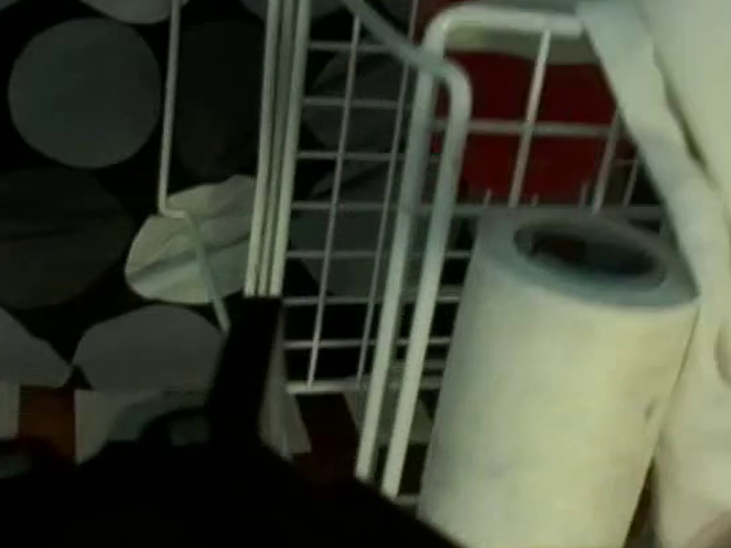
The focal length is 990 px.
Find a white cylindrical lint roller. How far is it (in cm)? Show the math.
Position in the image: (581, 301)
Endpoints: (447, 366), (662, 418)
Size in the image = √((662 − 447)² + (418 − 366)²) = 221 px
Actual size ≈ 5.8 cm
Distance from the camera = focal length × actual size / size in the image = 990 × 5.8 / 221 = 26.0 cm
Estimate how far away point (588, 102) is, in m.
0.327
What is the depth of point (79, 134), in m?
0.612
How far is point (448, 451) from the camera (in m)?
0.281
